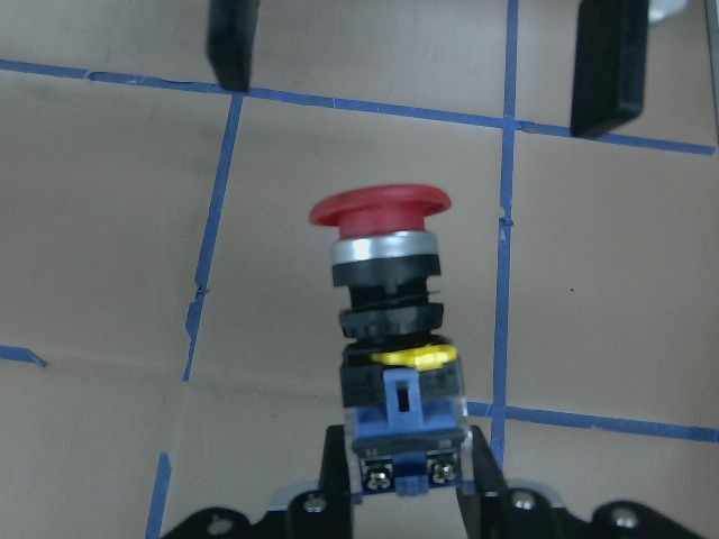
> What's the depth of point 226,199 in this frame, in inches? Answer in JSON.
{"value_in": 17.0}
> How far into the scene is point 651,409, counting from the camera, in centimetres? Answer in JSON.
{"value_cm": 39.9}
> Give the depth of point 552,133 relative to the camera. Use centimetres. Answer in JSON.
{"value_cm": 45.9}
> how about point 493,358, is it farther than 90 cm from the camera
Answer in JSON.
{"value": false}
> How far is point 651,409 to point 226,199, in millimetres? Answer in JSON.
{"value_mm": 374}
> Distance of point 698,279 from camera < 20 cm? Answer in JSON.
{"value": false}
